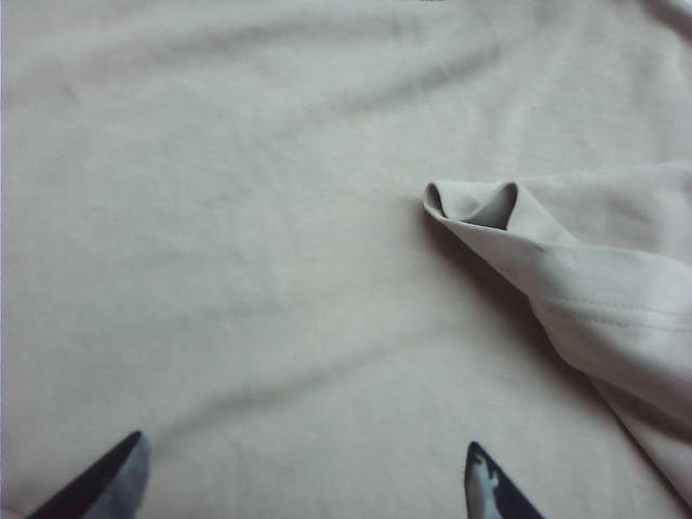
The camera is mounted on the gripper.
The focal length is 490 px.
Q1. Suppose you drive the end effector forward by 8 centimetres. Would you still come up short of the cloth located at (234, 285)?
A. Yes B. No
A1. A.

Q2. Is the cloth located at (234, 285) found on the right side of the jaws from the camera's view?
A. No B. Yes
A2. A.

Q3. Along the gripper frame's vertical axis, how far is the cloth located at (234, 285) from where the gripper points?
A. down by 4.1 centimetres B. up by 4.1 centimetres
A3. A.

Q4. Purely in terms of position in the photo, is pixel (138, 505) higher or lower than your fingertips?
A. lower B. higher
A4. A.

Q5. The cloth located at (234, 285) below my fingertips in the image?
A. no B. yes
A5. A.

